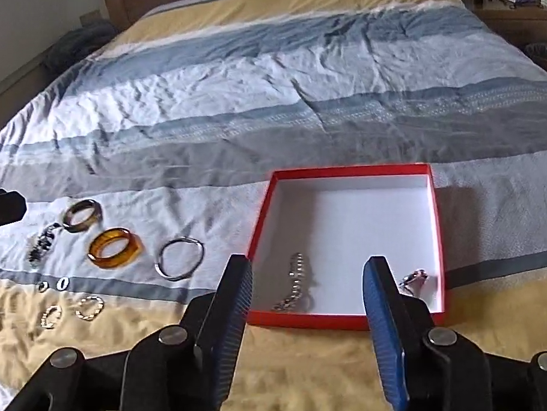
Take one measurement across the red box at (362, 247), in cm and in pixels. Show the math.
Physical size ≈ 21.8 cm
Opposite edges: (247, 252), (441, 244)
Size in pixels = √((441 - 247)² + (252 - 244)²) = 194 px
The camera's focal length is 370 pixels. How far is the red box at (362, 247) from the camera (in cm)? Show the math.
Distance from the camera = focal length × physical size / size in pixels = 370 × 21.8 / 194 = 41.6 cm
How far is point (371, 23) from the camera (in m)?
1.126
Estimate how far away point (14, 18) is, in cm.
146.8
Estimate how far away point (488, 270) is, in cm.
35.2
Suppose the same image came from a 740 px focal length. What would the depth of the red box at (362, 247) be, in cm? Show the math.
Distance from the camera = focal length × physical size / size in pixels = 740 × 21.8 / 194 = 83.2 cm
